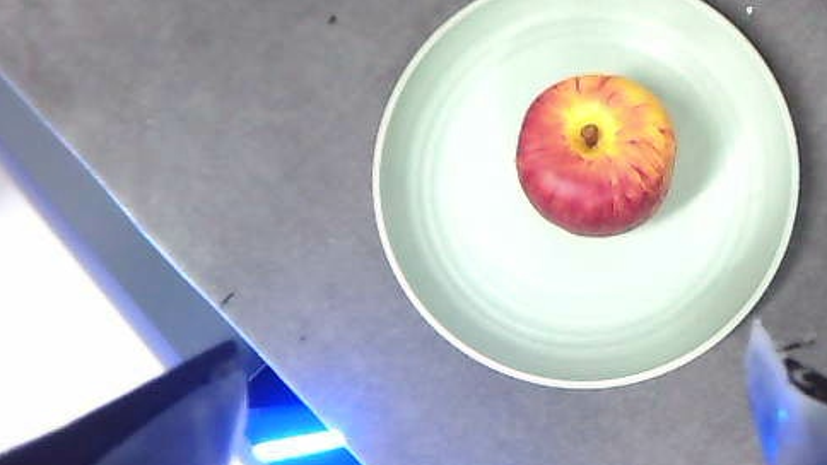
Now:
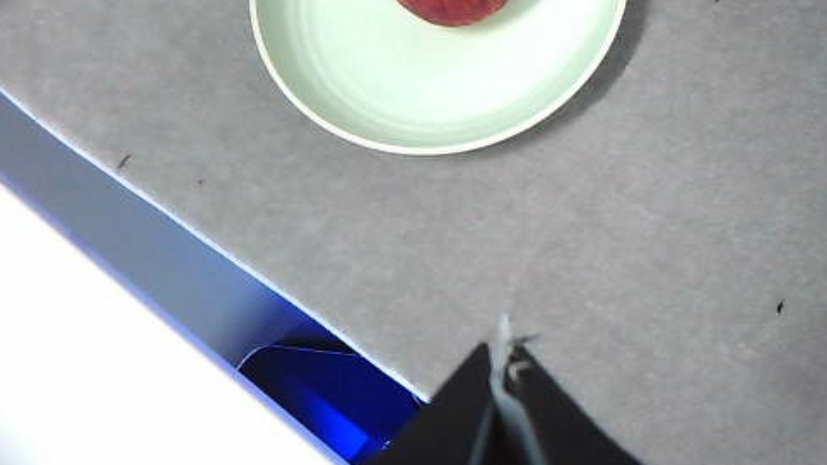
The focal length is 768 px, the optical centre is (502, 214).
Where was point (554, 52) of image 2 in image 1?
[691, 273]
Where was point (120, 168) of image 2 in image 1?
[223, 305]
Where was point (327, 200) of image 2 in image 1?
[427, 386]
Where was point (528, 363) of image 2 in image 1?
on the gripper
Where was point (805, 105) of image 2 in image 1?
out of view
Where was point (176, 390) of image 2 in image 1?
out of view
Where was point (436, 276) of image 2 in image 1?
out of view
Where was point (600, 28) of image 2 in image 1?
[749, 269]
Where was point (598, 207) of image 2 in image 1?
[710, 457]
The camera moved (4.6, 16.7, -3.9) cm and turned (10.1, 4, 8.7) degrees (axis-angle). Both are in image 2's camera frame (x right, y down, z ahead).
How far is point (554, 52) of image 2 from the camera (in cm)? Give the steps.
Same point in image 1: (691, 273)
Lens distortion: small
Corrected for the turn = (691, 273) rotated by (-10.1, -4, -8.7) degrees = (656, 384)
Parallax in y = 384 − 52 = 332 px
Pixels from centre = 384 − 214 = 170 px
Depth = (focal length × move down − pixels from centre × move ahead) ÷ parallax = (768 × 16.7 − 170 × (-3.9)) ÷ 332 = (12825.6 − (-663)) ÷ 332 = 13488.6 ÷ 332 = 40.6 cm
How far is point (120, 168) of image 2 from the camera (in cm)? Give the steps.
Same point in image 1: (223, 305)
Lens distortion: small
Corrected for the turn = (223, 305) rotated by (-10.1, -4, -8.7) degrees = (176, 500)
Parallax in y = 500 − 168 = 332 px
Pixels from centre = 500 − 214 = 286 px
Depth = (focal length × move down − pixels from centre × move ahead) ÷ parallax = (768 × 16.7 − 286 × (-3.9)) ÷ 332 = (12825.6 − (-1115.4)) ÷ 332 = 13941 ÷ 332 = 42.0 cm
